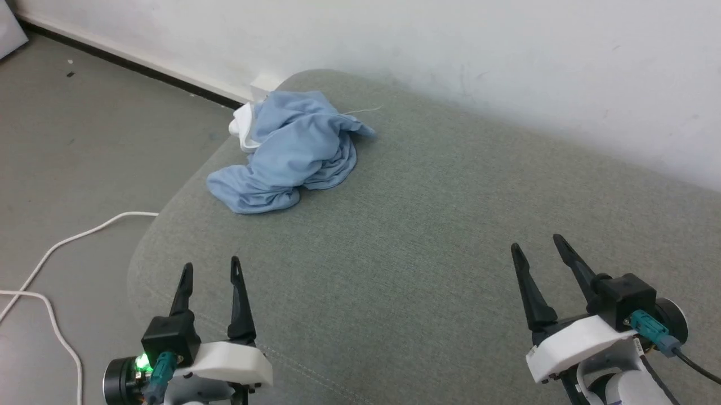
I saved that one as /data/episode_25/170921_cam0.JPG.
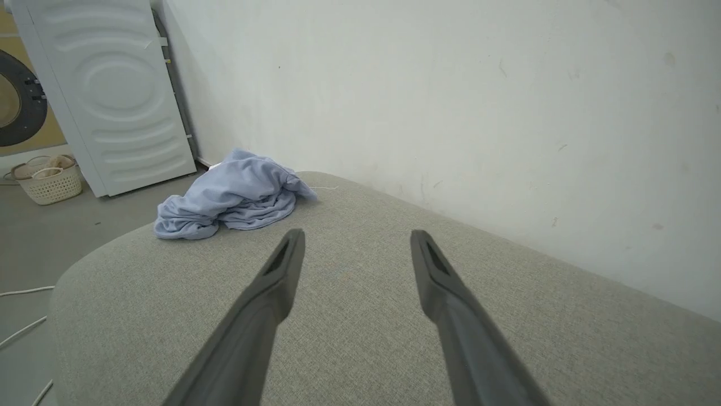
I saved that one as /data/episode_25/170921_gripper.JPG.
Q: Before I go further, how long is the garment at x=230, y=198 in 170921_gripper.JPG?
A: approx. 216 millimeters
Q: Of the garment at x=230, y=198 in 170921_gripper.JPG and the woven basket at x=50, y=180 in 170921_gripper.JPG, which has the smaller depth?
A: the garment
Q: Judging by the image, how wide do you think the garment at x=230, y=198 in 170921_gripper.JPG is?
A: approx. 112 millimeters
